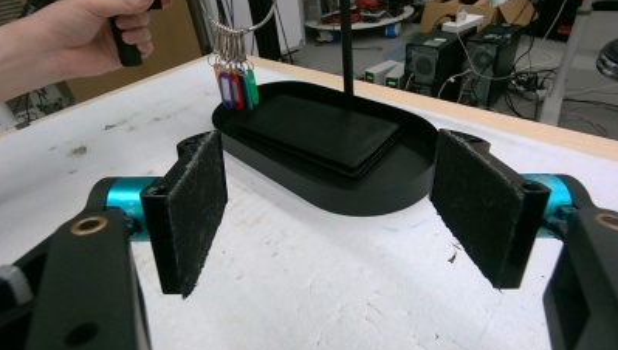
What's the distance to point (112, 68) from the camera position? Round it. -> 38cm.
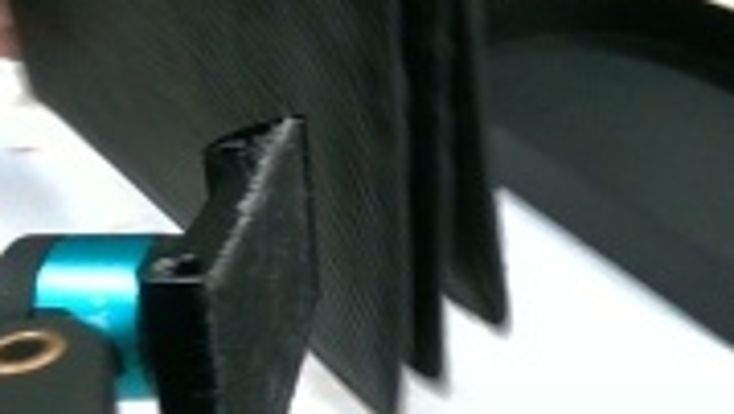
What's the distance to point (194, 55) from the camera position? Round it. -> 19cm.
